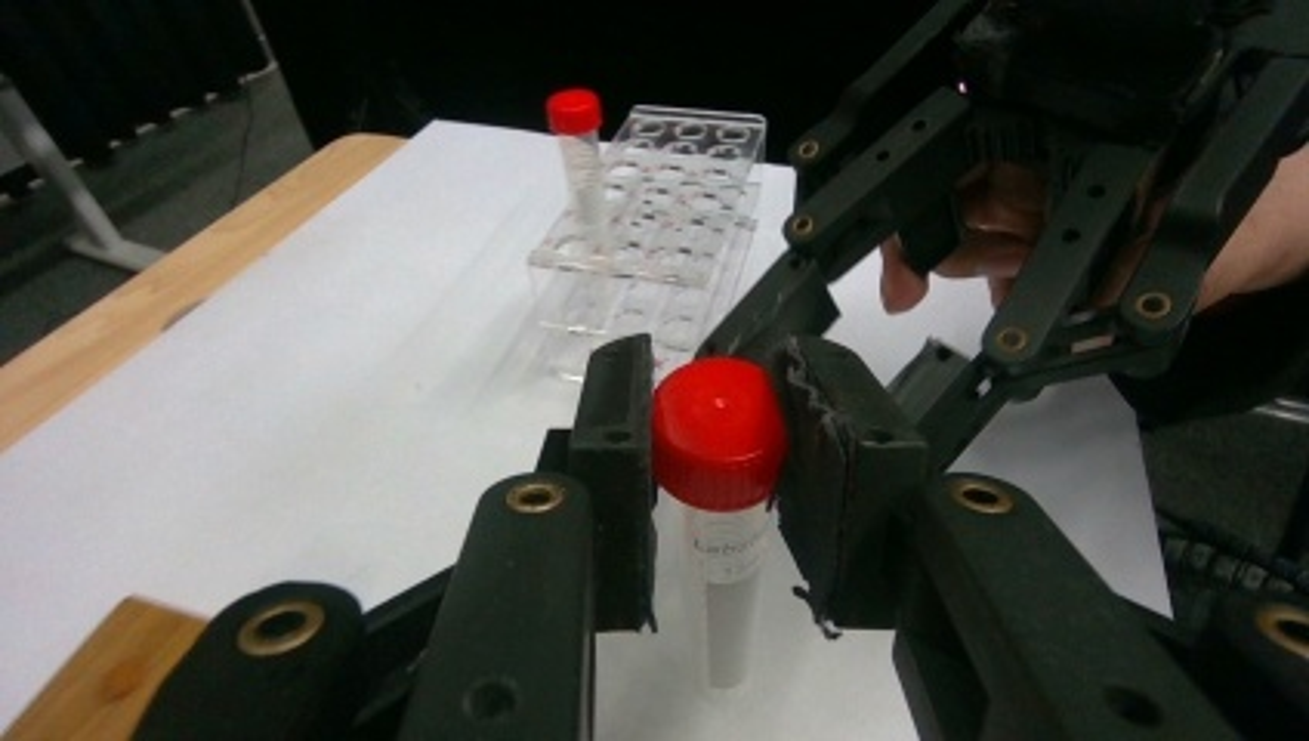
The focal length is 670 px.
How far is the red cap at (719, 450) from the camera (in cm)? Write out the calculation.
Physical span ≈ 2.0 cm
Edges: (719, 359), (719, 510)
Span in pixels = 510 - 359 = 151 px
Depth = focal length * physical span / span in pixels = 670 * 2.0 / 151 = 8.9 cm
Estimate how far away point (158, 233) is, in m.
1.617
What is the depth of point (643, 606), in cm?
8.0
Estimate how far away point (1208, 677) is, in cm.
5.9
